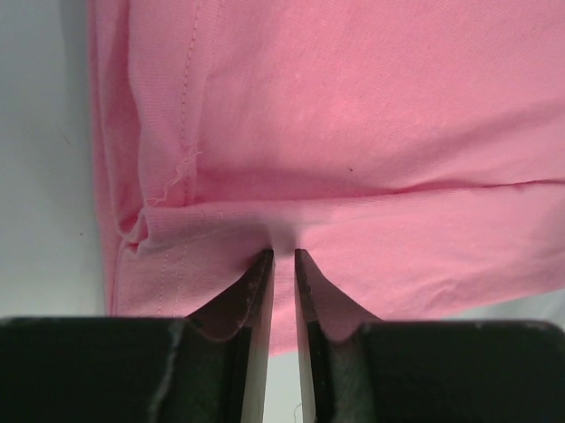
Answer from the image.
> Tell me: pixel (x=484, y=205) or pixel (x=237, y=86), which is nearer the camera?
Pixel (x=237, y=86).
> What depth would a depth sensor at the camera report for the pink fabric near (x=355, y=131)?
Roughly 13.0 cm.
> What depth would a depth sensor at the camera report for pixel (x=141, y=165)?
Roughly 9.7 cm.
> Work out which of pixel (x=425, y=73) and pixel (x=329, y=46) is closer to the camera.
Pixel (x=329, y=46).
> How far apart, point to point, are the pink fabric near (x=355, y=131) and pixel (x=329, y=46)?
Roughly 3.3 cm.
